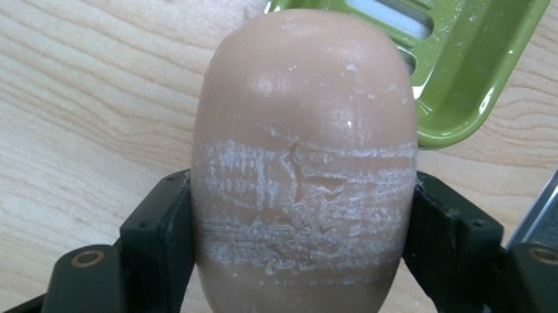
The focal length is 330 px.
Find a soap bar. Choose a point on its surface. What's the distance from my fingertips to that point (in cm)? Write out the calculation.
Where the fingertips would meet: at (303, 201), depth ≈ 11.2 cm
Soap bar: at (306, 131), depth ≈ 6.0 cm
Ahead = object depth − fingertip depth = 6.0 − 11.2 = -5.2 cm
Right of the fingertips ≈ -0.4 cm
Down from the fingertips ≈ -1.6 cm
Distance = √(ahead² + right² + down²) = √((-5.2)² + (-0.4)² + (-1.6)²) = 5.5 cm
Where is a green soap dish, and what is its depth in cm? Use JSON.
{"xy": [459, 38], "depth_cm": 14.2}
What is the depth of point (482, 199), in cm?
17.4
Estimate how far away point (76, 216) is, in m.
0.161
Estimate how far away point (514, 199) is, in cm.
17.6
